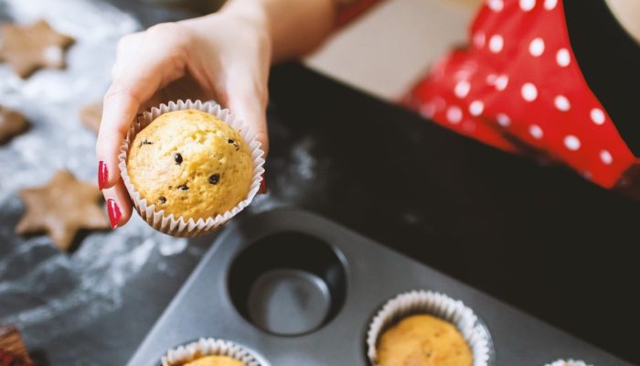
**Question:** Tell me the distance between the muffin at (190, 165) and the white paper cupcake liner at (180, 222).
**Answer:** 31 millimeters.

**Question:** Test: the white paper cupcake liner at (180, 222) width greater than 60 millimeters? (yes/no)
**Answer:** Yes.

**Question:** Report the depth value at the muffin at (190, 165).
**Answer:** 459 millimeters.

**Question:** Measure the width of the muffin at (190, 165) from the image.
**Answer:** 65 millimeters.

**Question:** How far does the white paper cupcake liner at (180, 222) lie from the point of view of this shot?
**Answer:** 463 millimeters.

